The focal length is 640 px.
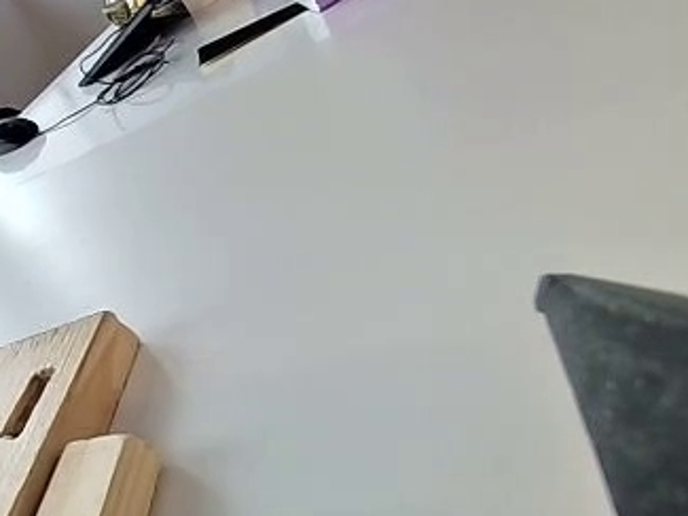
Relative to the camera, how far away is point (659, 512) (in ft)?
0.23

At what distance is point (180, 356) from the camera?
0.928 feet

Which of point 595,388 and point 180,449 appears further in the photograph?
point 180,449

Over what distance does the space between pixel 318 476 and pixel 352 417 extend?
2.3 centimetres

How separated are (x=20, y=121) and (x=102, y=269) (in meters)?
0.56

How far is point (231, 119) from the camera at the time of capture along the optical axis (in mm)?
501

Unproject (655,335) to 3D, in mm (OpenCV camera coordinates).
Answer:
(30, 8, 69)

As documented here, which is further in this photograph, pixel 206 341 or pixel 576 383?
pixel 206 341

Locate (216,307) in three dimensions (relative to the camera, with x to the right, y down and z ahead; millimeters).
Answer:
(-61, 24, 302)

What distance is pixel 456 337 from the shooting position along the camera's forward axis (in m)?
0.22

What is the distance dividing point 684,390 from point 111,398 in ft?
0.82

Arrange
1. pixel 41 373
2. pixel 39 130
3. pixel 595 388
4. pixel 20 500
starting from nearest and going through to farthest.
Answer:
pixel 595 388 → pixel 20 500 → pixel 41 373 → pixel 39 130

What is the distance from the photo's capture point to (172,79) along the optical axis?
70.9 centimetres

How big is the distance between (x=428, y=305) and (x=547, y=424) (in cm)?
6.7

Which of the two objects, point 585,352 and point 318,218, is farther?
point 318,218

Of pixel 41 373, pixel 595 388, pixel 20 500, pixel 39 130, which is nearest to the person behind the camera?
pixel 595 388

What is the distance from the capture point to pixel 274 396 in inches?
9.34

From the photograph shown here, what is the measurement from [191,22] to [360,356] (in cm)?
82.2

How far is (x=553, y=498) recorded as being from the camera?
0.552 feet

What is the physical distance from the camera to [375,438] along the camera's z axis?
0.20m

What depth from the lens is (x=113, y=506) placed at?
0.20m

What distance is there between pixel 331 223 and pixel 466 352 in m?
0.12

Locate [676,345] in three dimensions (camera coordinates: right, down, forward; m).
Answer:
(0.031, 0.008, 0.067)
